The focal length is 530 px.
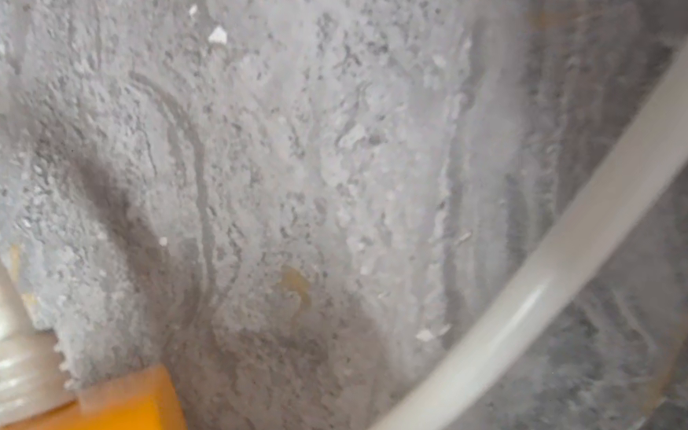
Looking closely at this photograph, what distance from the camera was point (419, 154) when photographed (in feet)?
0.377

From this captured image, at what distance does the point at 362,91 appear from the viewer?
0.114m

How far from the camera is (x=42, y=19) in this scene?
10.6 cm

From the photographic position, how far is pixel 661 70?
12.2 cm

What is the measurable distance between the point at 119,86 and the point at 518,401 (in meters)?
0.100

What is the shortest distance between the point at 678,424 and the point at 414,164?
0.067 meters

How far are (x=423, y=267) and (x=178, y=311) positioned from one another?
1.97 inches

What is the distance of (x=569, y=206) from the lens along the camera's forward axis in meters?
0.118

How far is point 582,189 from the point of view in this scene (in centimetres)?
11.8

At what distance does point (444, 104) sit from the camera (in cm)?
11.6

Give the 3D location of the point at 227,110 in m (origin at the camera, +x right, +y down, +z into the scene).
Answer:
(-0.025, -0.020, 0.110)

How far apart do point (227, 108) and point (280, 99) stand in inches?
0.42

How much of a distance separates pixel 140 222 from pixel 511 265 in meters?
0.074

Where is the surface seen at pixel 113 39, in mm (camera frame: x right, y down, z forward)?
(-48, -35, 108)

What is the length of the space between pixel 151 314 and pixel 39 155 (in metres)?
0.041

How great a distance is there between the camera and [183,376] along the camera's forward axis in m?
0.104

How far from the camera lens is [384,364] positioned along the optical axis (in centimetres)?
11.1

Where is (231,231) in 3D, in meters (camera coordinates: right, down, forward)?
(-0.023, 0.003, 0.108)
